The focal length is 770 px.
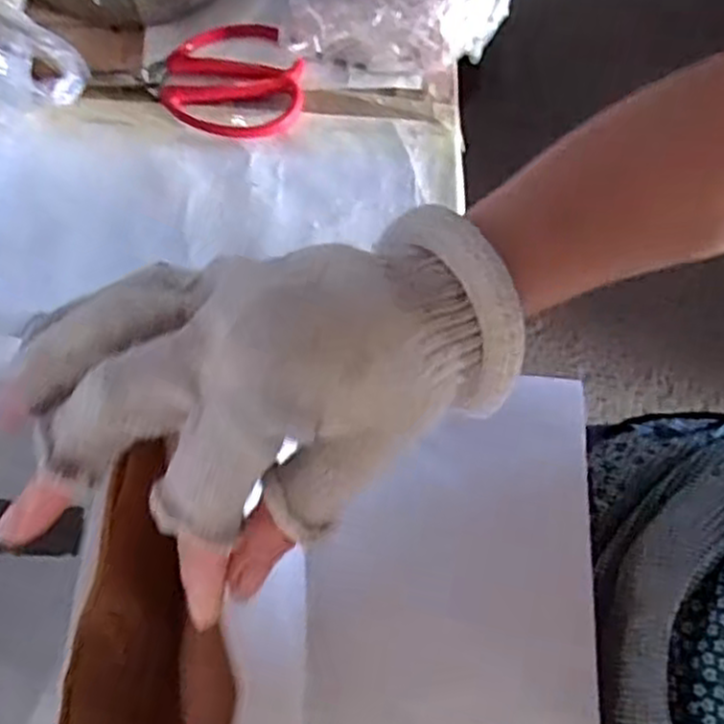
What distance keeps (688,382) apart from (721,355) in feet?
0.228

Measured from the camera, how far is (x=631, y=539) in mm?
436

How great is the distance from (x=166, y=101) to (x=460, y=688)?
16.23 inches

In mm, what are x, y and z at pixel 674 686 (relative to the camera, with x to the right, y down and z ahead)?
(141, 147, 340)

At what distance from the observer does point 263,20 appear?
0.569m

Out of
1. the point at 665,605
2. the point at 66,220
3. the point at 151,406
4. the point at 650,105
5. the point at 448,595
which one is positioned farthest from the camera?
the point at 66,220

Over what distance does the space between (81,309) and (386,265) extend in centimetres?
9.7

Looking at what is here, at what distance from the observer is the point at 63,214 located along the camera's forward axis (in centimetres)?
48.4

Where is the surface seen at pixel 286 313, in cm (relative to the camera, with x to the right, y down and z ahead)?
(-2.2, -1.4, 22.7)

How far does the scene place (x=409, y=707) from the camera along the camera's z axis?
1.220ft

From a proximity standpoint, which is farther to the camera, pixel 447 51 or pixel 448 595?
pixel 447 51

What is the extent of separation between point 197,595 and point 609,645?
25.1 cm

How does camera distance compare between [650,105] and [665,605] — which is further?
[665,605]

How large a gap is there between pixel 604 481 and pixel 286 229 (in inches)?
10.08

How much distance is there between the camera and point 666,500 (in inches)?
17.46

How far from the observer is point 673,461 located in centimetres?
46.2

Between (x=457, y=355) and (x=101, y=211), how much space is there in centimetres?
33.4

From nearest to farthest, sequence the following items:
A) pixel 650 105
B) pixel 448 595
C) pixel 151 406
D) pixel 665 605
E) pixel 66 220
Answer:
pixel 151 406
pixel 650 105
pixel 665 605
pixel 448 595
pixel 66 220

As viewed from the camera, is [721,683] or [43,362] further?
[721,683]

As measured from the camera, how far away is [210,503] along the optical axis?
8.73 inches

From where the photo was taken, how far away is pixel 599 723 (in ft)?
1.223

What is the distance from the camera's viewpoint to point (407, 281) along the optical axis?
0.244m

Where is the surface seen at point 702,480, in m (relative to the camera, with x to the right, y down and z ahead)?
(0.193, 0.068, 0.430)
